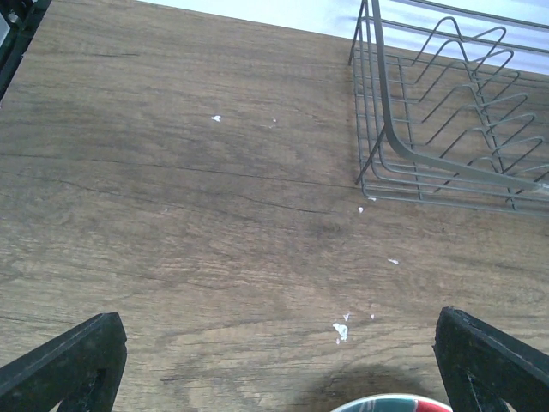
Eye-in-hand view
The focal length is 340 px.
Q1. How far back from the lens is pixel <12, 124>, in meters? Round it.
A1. 0.32

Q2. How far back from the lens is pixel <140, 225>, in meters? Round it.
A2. 0.30

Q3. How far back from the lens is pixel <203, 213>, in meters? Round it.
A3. 0.32

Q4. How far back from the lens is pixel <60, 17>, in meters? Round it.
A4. 0.39

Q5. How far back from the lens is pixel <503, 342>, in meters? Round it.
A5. 0.07

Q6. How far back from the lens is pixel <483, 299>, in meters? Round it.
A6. 0.33

